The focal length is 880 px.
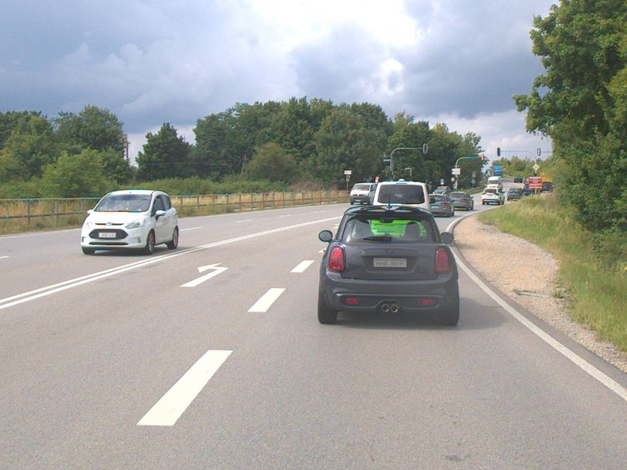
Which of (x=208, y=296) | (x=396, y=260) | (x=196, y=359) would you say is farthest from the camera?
(x=208, y=296)

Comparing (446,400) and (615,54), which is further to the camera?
(615,54)

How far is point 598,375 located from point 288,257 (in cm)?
1414

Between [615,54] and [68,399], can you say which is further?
[615,54]

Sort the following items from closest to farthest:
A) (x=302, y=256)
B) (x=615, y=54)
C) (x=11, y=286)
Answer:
(x=11, y=286), (x=302, y=256), (x=615, y=54)

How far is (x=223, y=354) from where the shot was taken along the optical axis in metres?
8.73

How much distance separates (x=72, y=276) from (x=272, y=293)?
4.69 metres

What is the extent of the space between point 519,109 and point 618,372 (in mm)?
19892

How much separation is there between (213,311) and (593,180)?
15.5 m

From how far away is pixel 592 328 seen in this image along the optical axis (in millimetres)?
10735

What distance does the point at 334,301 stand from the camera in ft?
33.3

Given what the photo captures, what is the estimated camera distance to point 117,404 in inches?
262

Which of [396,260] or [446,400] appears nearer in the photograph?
[446,400]

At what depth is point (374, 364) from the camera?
8.21m

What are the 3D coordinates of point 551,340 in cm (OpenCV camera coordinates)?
(259, 110, 955)

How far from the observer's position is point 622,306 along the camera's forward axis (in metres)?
12.0

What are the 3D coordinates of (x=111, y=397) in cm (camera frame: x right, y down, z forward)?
(-153, 118, 685)

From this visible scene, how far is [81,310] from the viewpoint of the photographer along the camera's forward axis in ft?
39.1

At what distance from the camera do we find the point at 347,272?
10.1 m

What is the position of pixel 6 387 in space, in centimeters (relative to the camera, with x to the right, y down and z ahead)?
(-239, 113, 705)

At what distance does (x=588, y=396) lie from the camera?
273 inches

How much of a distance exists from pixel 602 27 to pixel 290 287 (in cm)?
1319

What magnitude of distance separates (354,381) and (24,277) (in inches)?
418
